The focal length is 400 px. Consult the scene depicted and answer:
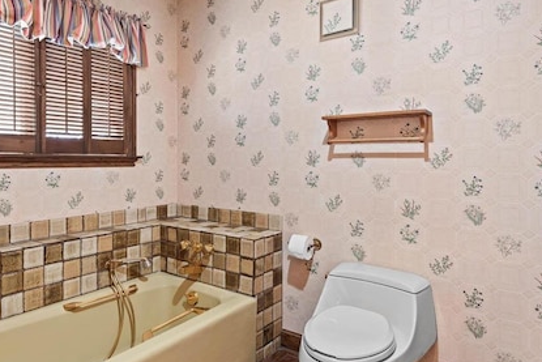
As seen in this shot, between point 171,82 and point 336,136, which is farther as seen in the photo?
point 171,82

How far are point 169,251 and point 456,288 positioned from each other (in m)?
1.67

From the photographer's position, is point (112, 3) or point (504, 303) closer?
point (504, 303)

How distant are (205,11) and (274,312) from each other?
2.11 m

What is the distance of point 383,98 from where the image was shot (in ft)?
7.22

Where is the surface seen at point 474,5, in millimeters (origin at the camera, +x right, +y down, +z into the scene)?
(940, -821, 1954)

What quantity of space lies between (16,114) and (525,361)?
107 inches

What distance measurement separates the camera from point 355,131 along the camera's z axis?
2.30 metres

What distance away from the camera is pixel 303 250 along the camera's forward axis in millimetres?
2377

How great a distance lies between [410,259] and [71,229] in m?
1.89

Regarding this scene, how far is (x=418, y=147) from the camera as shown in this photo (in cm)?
213

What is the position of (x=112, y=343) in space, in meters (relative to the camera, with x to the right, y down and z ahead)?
(-0.89, 0.91, 2.25)

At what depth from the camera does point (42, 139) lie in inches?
84.2

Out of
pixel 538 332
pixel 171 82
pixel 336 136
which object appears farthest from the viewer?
pixel 171 82

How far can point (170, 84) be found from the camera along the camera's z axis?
2951 millimetres

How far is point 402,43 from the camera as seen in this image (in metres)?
2.13

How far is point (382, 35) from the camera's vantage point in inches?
86.2

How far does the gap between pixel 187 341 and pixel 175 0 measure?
239cm

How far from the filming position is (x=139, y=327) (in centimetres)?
240

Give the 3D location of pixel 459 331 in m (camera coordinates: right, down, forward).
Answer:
(0.88, 0.71, 2.10)

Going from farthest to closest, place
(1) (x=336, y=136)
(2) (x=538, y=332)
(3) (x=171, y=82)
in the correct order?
(3) (x=171, y=82) → (1) (x=336, y=136) → (2) (x=538, y=332)

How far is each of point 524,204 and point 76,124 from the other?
2.35 metres

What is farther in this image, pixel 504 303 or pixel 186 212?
pixel 186 212
